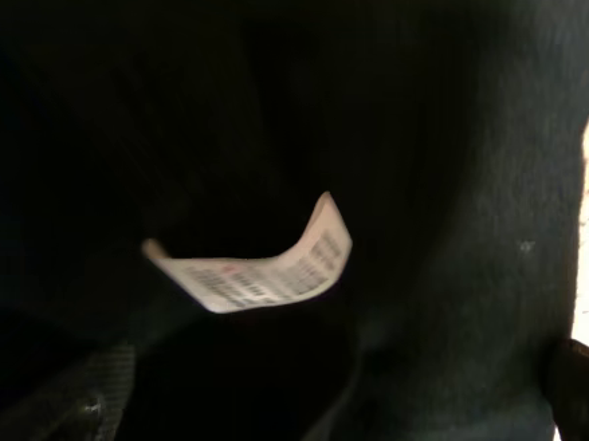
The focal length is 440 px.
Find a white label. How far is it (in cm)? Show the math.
Position in the image: (232, 284)
Endpoints: (177, 282), (349, 237)
Size in pixels = √((349 - 177)² + (282 - 237)²) = 178 px
Physical size ≈ 5.1 cm
Distance = focal length × physical size / size in pixels = 440 × 5.1 / 178 = 12.6 cm
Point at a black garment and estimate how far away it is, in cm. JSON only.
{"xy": [156, 97], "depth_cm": 10.2}
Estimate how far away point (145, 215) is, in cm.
11.7
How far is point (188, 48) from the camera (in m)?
0.097
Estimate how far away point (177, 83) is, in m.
0.101
